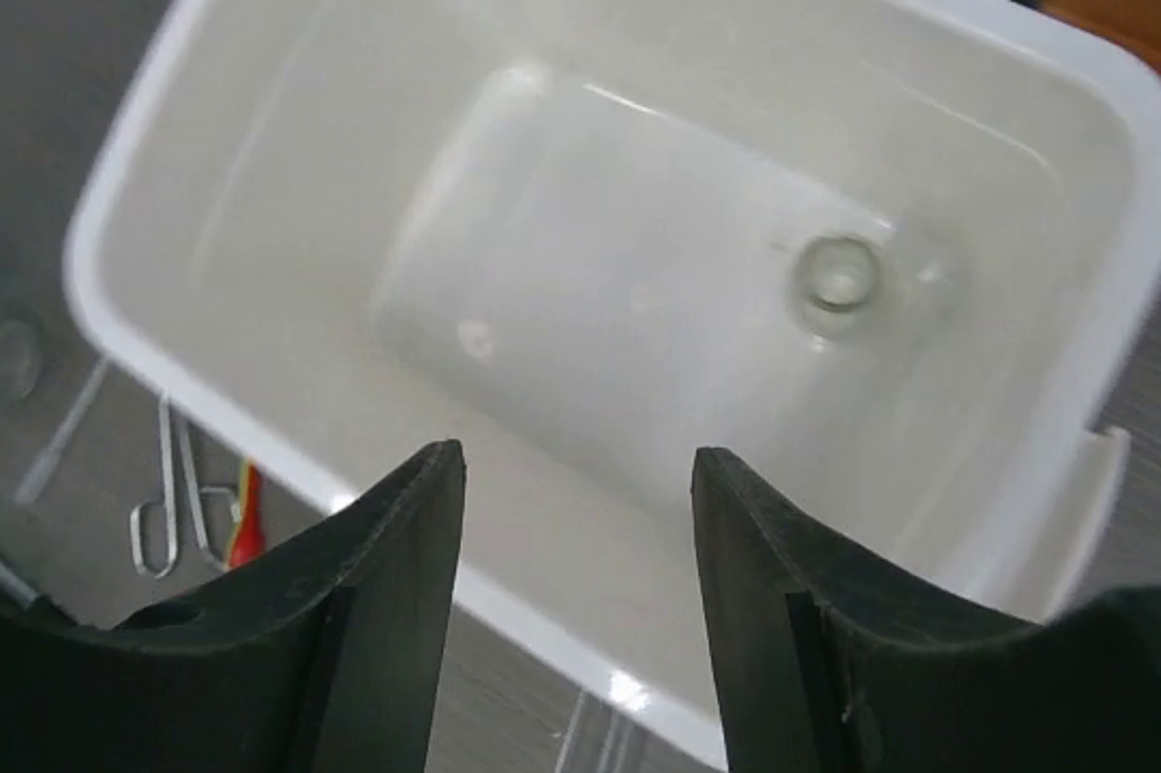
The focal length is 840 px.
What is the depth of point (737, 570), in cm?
10.3
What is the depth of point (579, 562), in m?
0.32
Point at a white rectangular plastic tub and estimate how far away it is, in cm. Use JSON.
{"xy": [215, 204], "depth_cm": 35.1}
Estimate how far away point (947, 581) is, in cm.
22.7
